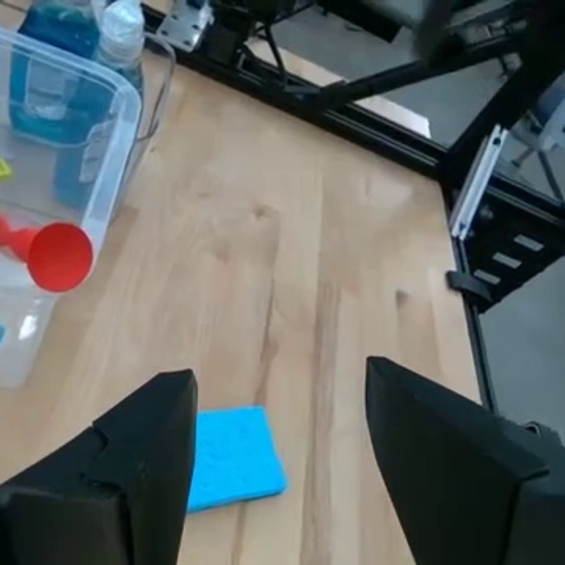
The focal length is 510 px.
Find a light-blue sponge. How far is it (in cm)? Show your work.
Location: (236, 465)
Endpoints: (219, 410), (238, 501)
Size in pixels = sqrt((238 - 219)^2 + (501 - 410)^2) = 93 px
Physical size: about 6.2 cm
Distance = focal length * physical size / size in pixels = 510 * 6.2 / 93 = 34.0 cm
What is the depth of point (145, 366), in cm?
38.2
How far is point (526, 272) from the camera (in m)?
0.804
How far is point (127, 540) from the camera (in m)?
0.062
